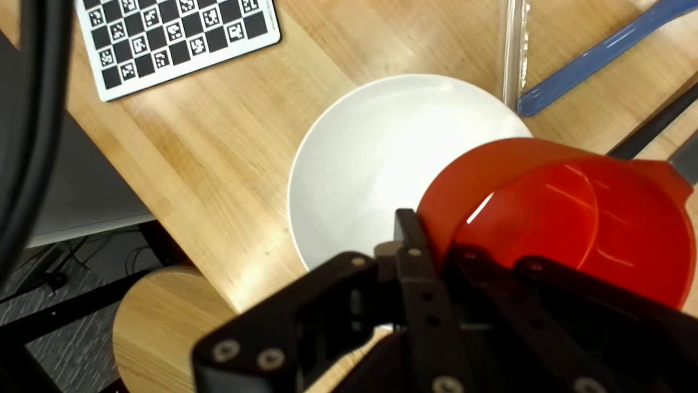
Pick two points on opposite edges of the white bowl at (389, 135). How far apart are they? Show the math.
Actual size ≈ 15.9 cm
Opposite edges: (290, 226), (475, 86)
Size in the image = sqrt((475 - 290)^2 + (226 - 86)^2) = 232 px
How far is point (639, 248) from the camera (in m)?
0.159
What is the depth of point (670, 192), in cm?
14.4
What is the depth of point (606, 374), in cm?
7.2
